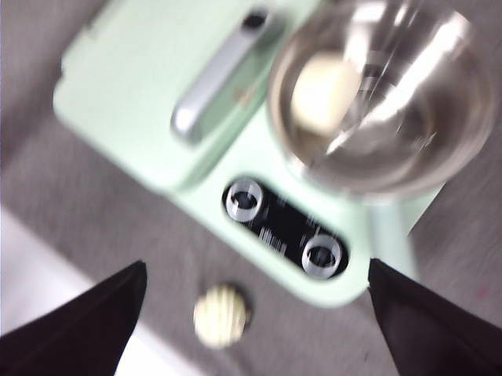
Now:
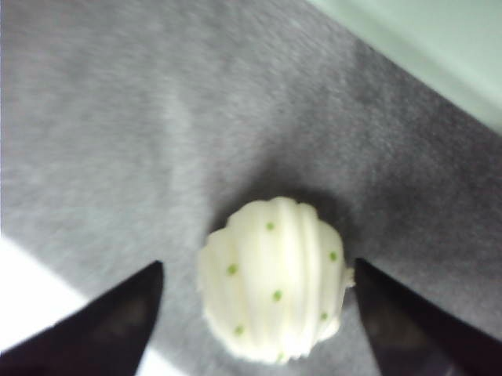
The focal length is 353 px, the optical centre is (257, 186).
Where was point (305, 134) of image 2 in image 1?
[231, 270]
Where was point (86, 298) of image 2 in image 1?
[145, 332]
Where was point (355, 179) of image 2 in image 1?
[247, 286]
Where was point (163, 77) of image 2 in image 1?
[185, 249]
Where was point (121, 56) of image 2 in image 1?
[171, 241]
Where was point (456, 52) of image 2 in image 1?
[253, 260]
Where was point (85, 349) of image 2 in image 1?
on the gripper
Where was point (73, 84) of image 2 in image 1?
[153, 249]
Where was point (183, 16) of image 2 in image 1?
[194, 230]
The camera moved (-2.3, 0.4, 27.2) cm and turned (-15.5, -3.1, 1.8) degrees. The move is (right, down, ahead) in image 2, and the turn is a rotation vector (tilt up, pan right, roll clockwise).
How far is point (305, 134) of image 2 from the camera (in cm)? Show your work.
Same point in image 1: (231, 270)
Lens distortion: small
Corrected for the turn = (231, 270) rotated by (15.5, 3.1, -1.8) degrees = (252, 173)
Parallax in x = 252 − 305 = -53 px
Pixels from centre = 252 − 257 = -5 px
Depth = (focal length × move right − pixels from centre × move ahead) ÷ parallax = (353 × (-2.3) − (-5) × 27.2) ÷ (-53) = (-811.9 − (-136)) ÷ (-53) = -675.9 ÷ (-53) = 12.8 cm
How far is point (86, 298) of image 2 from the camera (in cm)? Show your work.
Same point in image 1: (145, 332)
Lens distortion: small
Corrected for the turn = (145, 332) rotated by (15.5, 3.1, -1.8) degrees = (176, 231)
Parallax in x = 176 − 86 = 90 px
Pixels from centre = 176 − 257 = -81 px
Depth = (focal length × move right − pixels from centre × move ahead) ÷ parallax = (353 × (-2.3) − (-81) × 27.2) ÷ 90 = (-811.9 − (-2203.2)) ÷ 90 = 1391.3 ÷ 90 = 15.5 cm
